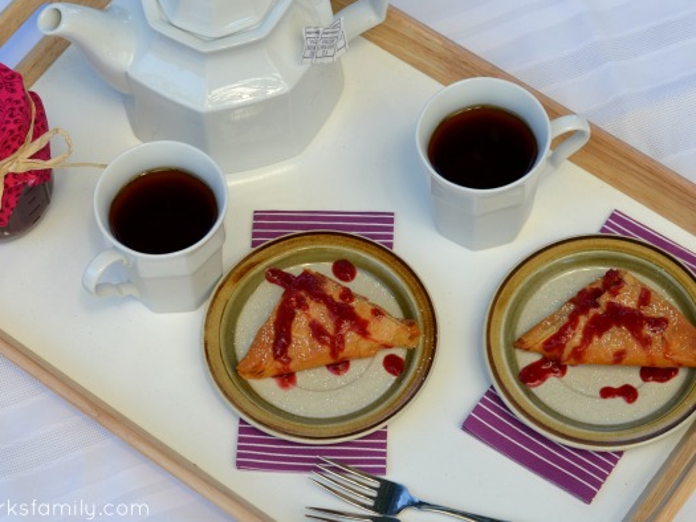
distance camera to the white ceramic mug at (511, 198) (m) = 1.3
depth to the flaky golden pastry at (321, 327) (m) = 1.3
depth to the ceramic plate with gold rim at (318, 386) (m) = 1.3
